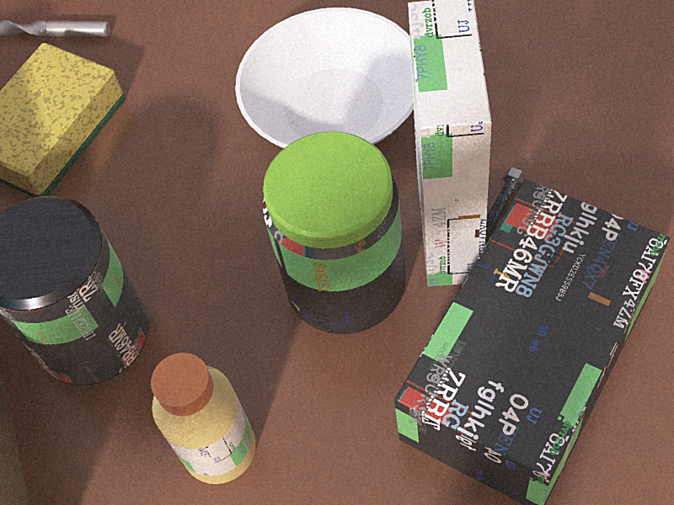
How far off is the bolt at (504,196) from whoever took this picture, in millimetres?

Roughly 661 mm

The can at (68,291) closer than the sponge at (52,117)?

Yes

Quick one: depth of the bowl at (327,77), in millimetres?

Roughly 736 mm

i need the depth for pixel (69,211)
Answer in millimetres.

Roughly 565 mm

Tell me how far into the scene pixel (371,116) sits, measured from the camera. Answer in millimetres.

Roughly 714 mm

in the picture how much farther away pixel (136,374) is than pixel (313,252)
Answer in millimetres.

Roughly 84 mm

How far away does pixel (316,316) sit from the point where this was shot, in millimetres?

Roughly 612 mm

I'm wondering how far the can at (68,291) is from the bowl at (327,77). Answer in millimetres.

Roughly 282 mm

